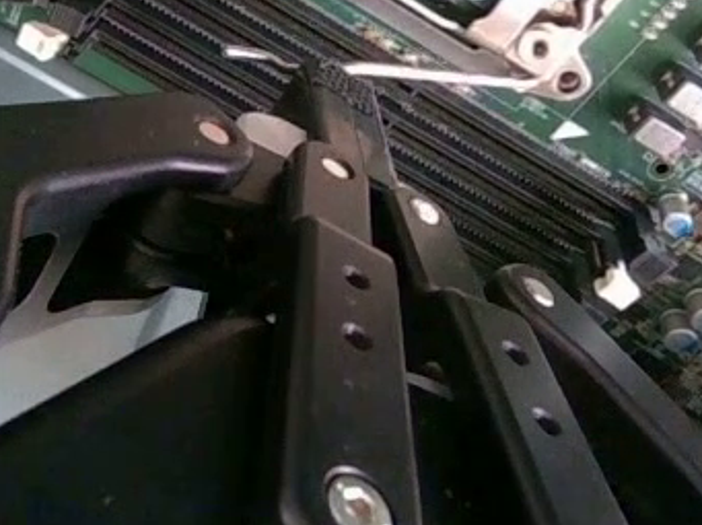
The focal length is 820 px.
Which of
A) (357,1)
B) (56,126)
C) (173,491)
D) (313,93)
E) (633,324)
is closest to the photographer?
(173,491)

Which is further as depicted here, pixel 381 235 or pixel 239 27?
pixel 239 27

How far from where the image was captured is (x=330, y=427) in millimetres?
74

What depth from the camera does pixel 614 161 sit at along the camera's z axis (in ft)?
0.643

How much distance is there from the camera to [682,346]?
22.2cm

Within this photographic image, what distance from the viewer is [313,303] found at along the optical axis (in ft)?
0.289

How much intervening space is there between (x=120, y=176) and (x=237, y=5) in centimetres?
9.2

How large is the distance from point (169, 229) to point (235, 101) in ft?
0.296

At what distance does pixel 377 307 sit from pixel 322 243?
1.1 centimetres

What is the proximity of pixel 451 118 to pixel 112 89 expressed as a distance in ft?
0.275

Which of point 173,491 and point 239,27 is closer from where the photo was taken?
point 173,491

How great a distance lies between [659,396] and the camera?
0.115 metres

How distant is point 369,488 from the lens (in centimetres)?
7.1

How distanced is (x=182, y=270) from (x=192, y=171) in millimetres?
16

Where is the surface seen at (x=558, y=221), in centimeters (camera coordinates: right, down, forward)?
(5.0, -1.1, 20.6)

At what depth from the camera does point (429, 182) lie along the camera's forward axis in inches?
7.98

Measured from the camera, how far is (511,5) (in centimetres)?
16.7

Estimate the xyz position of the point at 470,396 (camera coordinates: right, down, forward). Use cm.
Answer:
(1.3, 1.4, 9.4)

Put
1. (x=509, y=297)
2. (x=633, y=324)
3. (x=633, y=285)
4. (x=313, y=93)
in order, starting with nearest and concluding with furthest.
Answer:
1. (x=509, y=297)
2. (x=313, y=93)
3. (x=633, y=285)
4. (x=633, y=324)

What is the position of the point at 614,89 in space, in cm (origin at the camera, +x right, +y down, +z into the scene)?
(5.8, -3.9, 18.4)

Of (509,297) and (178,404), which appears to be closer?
(178,404)

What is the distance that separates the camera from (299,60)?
7.27 inches

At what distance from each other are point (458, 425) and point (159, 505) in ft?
0.126
